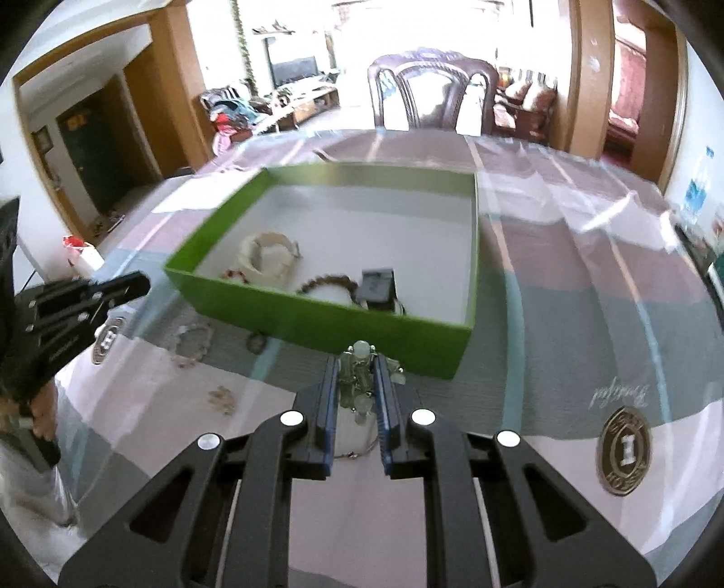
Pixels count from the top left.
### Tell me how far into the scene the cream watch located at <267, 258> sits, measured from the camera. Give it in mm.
In camera coordinates, the cream watch located at <267, 258> has a depth of 309 mm.

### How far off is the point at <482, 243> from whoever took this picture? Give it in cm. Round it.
In this image, the depth of the point at <482, 243> is roughly 29 cm.

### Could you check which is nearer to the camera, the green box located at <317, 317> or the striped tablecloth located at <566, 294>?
Of the green box located at <317, 317> and the striped tablecloth located at <566, 294>, nearest the camera position is the green box.

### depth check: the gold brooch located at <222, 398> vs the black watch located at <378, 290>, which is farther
Of the gold brooch located at <222, 398> and the black watch located at <378, 290>, the camera is farther from the gold brooch.

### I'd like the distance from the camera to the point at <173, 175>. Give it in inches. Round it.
The estimated depth of the point at <173, 175> from the camera is 124 in.

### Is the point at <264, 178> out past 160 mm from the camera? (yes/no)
yes

